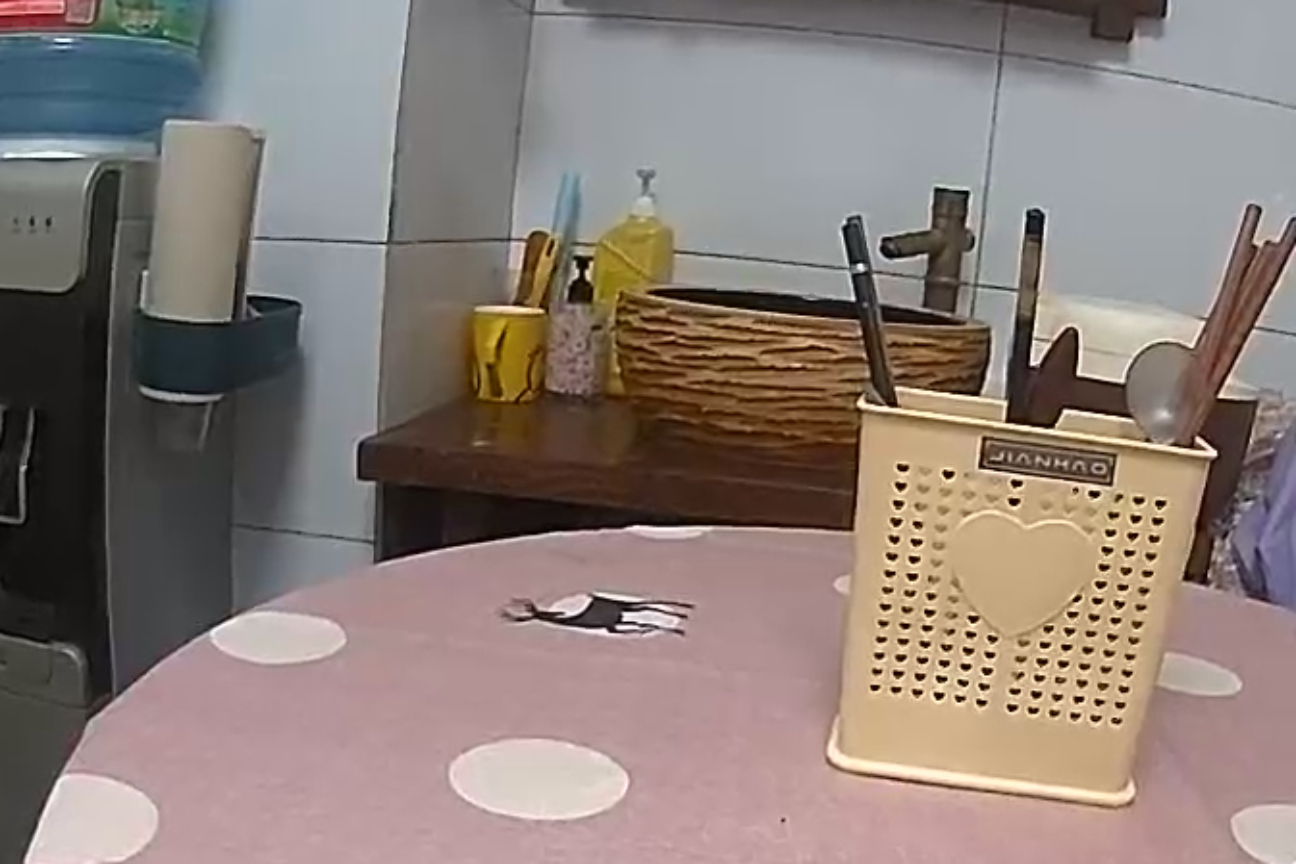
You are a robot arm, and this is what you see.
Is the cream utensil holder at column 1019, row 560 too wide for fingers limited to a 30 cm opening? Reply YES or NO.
NO.

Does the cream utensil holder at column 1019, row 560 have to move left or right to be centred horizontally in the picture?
Left.

